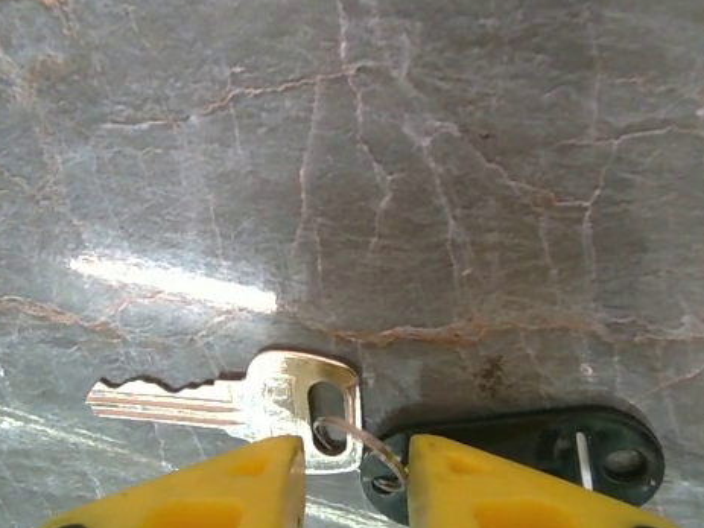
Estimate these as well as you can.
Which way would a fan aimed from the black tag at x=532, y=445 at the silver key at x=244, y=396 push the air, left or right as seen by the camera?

Left

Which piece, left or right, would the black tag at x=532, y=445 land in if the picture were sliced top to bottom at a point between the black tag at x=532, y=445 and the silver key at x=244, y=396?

Right

